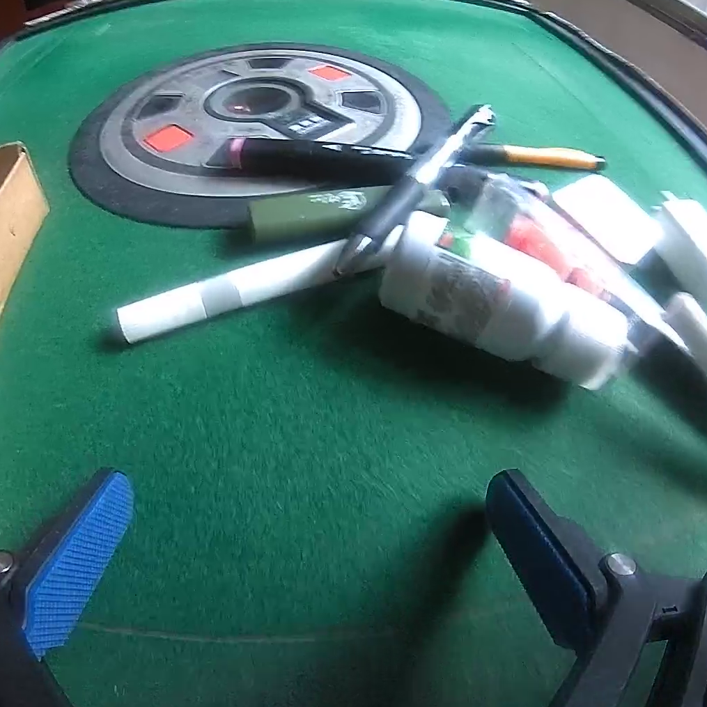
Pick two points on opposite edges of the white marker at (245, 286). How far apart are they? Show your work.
True size ~ 6.8 cm
Edge pixels: (120, 326), (337, 258)
Size in pixels = sqrt((337 - 120)**2 + (326 - 258)**2) = 227 px
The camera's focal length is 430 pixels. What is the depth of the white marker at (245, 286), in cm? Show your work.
Distance from the camera = focal length * true size / size in pixels = 430 * 6.8 / 227 = 12.9 cm
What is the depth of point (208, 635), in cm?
7.9
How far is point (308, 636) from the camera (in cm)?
8.0
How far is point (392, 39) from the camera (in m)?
0.27
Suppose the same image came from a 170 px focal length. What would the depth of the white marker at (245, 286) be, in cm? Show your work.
Distance from the camera = focal length * true size / size in pixels = 170 * 6.8 / 227 = 5.1 cm
